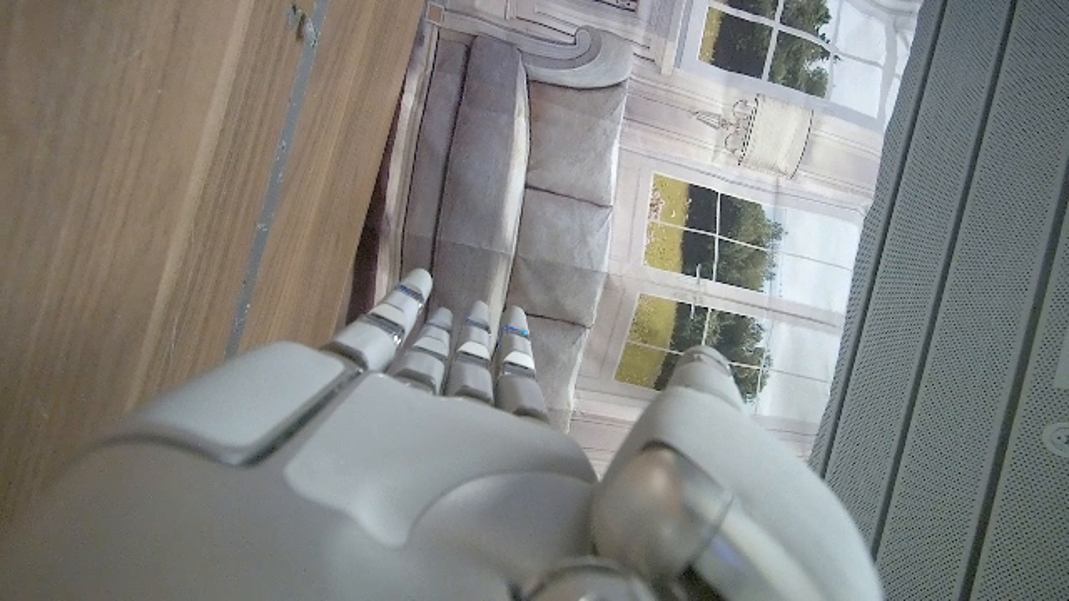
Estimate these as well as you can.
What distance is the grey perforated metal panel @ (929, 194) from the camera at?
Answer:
1215 millimeters
